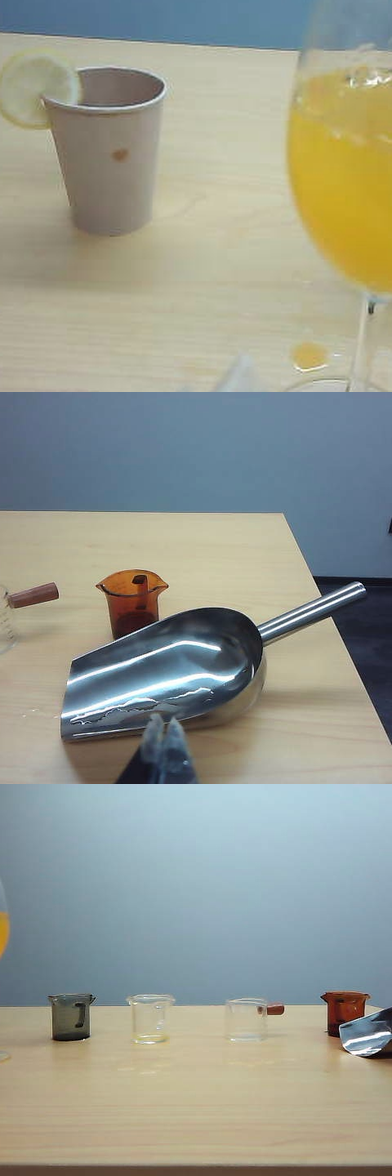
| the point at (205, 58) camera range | 73.4 centimeters |
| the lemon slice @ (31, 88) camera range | 36.0 centimeters |
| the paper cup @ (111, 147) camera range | 36.8 centimeters |
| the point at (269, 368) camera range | 30.7 centimeters |
